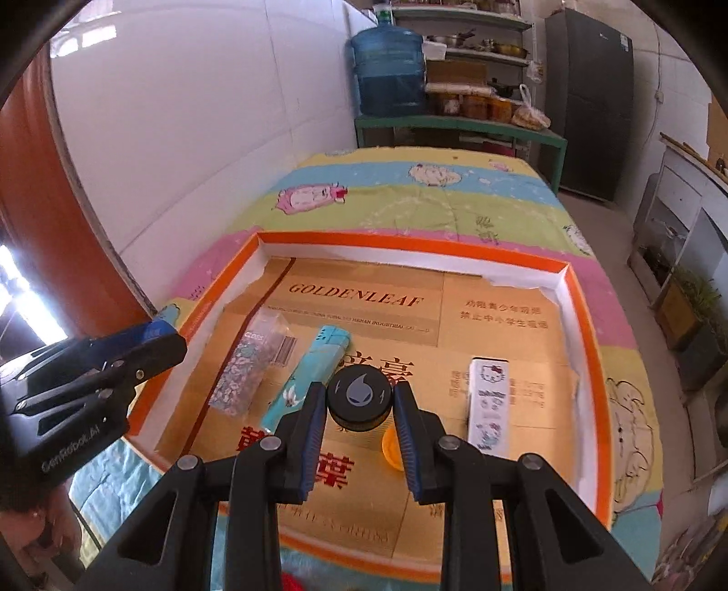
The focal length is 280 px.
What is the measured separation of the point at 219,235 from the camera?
36.4 centimetres

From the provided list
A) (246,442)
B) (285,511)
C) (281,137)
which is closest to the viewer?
(285,511)

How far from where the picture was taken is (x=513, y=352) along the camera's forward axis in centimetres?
17.5

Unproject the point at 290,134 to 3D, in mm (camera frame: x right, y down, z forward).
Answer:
(-153, -391, 491)

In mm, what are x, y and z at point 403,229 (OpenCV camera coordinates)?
(46, -96, 295)

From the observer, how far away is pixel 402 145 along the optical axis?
149.5cm

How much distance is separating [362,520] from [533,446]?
4.25 inches

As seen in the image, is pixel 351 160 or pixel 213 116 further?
pixel 351 160

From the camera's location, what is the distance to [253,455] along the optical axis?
6.8cm

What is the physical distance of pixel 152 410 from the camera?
0.506ft

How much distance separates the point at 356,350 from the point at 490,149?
1.688 m

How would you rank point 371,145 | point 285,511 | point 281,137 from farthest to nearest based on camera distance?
point 371,145 → point 281,137 → point 285,511

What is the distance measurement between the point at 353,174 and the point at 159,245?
32.3 cm

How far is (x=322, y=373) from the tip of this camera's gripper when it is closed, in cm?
4.7

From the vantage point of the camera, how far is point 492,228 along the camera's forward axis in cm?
28.6

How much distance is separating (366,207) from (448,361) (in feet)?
0.785

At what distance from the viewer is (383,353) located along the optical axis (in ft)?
0.607

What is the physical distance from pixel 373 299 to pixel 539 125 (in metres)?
1.050

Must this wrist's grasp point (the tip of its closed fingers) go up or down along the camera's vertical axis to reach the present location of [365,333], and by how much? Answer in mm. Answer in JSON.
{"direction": "up", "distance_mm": 25}

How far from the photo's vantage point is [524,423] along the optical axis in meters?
0.142

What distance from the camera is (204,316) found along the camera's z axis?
0.682 ft

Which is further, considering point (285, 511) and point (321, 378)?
point (321, 378)

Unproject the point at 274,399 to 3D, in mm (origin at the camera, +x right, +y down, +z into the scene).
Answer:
(-55, 51, 163)

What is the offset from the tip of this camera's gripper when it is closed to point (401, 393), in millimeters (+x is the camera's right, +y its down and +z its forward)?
(14, -6, -22)

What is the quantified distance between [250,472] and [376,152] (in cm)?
60.0

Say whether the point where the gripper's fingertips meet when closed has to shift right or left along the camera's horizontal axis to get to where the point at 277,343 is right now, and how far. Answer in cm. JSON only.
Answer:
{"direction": "left", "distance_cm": 6.1}

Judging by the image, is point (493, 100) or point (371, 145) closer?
point (493, 100)
